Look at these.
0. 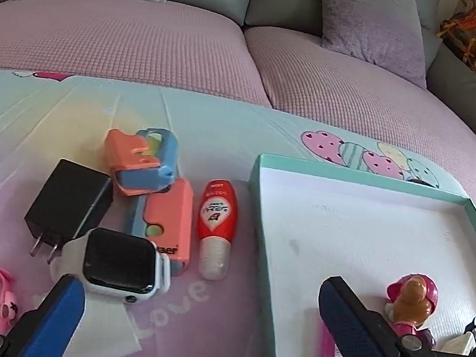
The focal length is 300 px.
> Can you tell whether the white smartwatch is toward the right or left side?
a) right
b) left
b
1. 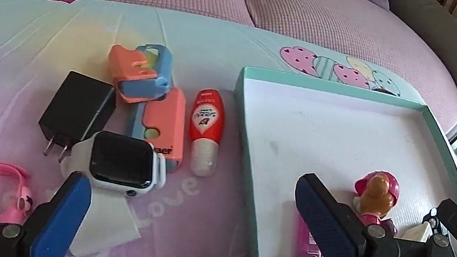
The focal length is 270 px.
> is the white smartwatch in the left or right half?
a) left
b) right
a
